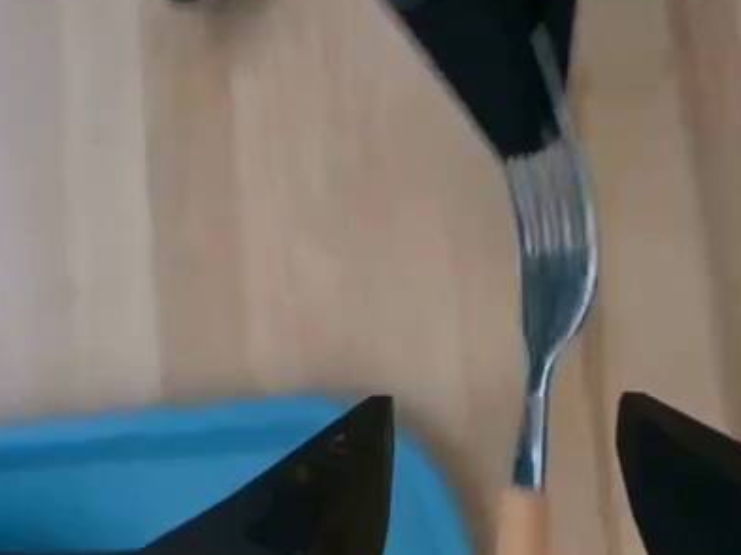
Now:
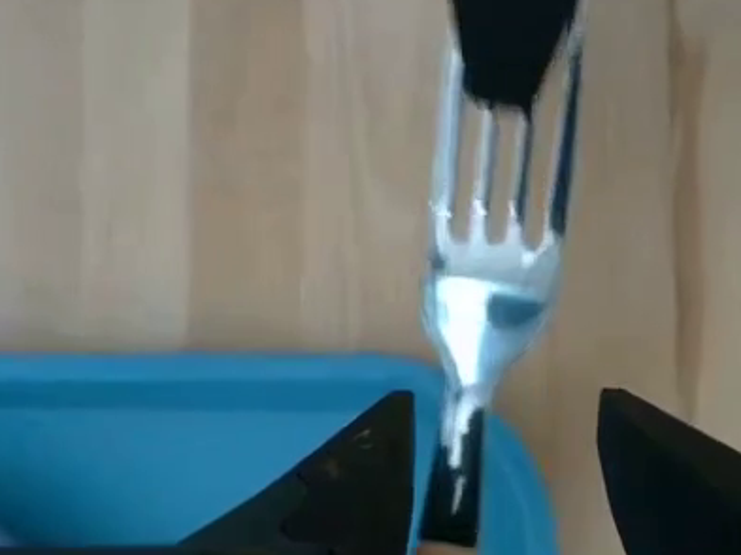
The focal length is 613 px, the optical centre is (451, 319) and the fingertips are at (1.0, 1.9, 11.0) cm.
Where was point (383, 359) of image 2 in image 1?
[321, 393]
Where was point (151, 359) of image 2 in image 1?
[128, 416]
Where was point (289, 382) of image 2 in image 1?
[241, 423]
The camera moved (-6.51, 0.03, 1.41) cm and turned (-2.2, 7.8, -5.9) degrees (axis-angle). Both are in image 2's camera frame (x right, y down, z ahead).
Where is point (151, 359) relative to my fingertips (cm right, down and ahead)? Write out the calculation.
In image 1: (128, 416)
Lens distortion: small
Corrected for the turn = (128, 416) rotated by (2.2, -7.8, 5.9) degrees = (6, 359)
Parallax in x = 6 - 151 = -145 px
Pixels from centre = 6 - 451 = -445 px
Depth = (focal length * move right - pixels from centre * move ahead) / parallax = (613 * (-6.51) - (-445) * 1.41) / (-145) = (-3990.63 - (-627.45)) / (-145) = -3363.18 / (-145) = 23.2 cm
Right of the camera = (x - centre x) * depth / focal length = (151 - 451) * 23.2 / 613 = -11.4 cm
Down from the camera = (y - centre y) * depth / focal length = (359 - 319) * 23.2 / 613 = 1.5 cm
Offset = (right, down, depth) - fingertips = (-11.4, 1.5, 23.2) - (1.0, 1.9, 11.0) = (-12.4, -0.4, 12.2) cm
If I closed now, would that point be between the fingertips? no
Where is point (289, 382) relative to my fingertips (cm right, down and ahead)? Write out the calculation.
In image 1: (241, 423)
Lens distortion: small
Corrected for the turn = (241, 423) rotated by (2.2, -7.8, 5.9) degrees = (135, 377)
Parallax in x = 135 - 289 = -154 px
Pixels from centre = 135 - 451 = -316 px
Depth = (focal length * move right - pixels from centre * move ahead) / parallax = (613 * (-6.51) - (-316) * 1.41) / (-154) = (-3990.63 - (-445.56)) / (-154) = -3545.07 / (-154) = 23.0 cm
Right of the camera = (x - centre x) * depth / focal length = (289 - 451) * 23.0 / 613 = -6.1 cm
Down from the camera = (y - centre y) * depth / focal length = (382 - 319) * 23.0 / 613 = 2.4 cm
Offset = (right, down, depth) - fingertips = (-6.1, 2.4, 23.0) - (1.0, 1.9, 11.0) = (-7.1, 0.5, 12.0) cm
If I closed now, would that point be between the fingertips? no
